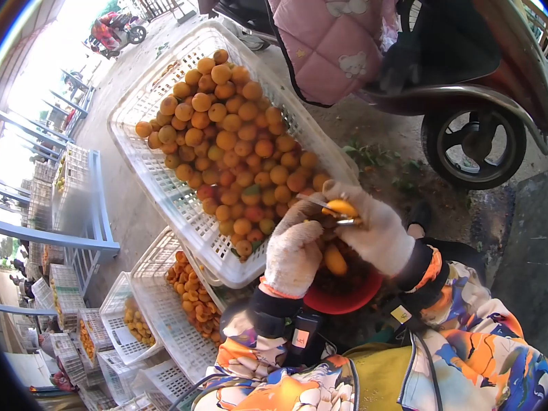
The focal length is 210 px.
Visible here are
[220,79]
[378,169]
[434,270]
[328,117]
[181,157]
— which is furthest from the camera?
[328,117]

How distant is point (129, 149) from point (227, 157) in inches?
10.35

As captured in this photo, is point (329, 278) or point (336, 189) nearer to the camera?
point (336, 189)

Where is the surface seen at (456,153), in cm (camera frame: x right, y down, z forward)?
(81.5, -23.2, 65.4)

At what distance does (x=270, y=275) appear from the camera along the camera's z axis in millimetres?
264

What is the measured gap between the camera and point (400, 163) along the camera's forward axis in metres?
0.701

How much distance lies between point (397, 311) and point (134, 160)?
58.6cm

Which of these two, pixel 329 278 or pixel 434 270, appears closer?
pixel 434 270

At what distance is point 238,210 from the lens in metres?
0.578

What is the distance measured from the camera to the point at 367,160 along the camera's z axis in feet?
2.529

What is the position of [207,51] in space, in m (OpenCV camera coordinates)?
(-0.186, -0.407, 0.426)

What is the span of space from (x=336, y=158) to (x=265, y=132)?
0.236 m

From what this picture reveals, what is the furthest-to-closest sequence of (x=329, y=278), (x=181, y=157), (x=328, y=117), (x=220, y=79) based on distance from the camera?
(x=328, y=117) → (x=329, y=278) → (x=181, y=157) → (x=220, y=79)

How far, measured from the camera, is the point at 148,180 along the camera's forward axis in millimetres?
414

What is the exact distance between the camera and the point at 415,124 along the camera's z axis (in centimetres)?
72.2

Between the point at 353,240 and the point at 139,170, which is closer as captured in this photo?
the point at 353,240

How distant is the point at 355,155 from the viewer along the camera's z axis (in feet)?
2.602

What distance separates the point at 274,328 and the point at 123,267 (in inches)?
53.79

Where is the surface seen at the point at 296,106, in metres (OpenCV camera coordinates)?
(0.040, -0.188, 0.364)

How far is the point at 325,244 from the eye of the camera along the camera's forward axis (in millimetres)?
318

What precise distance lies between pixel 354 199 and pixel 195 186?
1.579 feet

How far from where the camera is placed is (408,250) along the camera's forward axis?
0.221 metres

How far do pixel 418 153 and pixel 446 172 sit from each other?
0.147 meters
